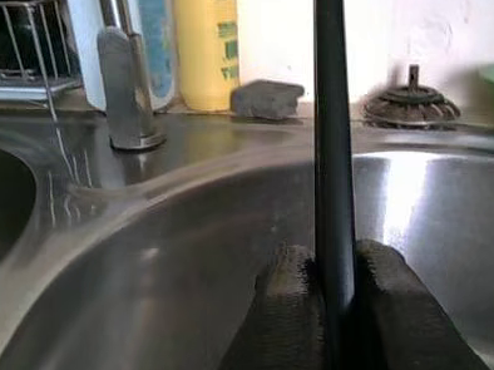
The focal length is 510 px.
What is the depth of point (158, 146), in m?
0.351
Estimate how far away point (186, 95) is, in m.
0.395
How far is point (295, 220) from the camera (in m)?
0.326
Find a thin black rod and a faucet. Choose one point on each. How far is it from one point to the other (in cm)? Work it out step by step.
Thin black rod: at (332, 121), depth ≈ 9.7 cm
Faucet: at (134, 131), depth ≈ 32.1 cm
Offset in the image plane ≈ 11.3 cm
Depth offset = 32.1 - 9.7 = 22.4 cm
Total distance = √(offset in the image plane² + depth offset²) = √(11.3² + 22.4²) = 25.1 cm
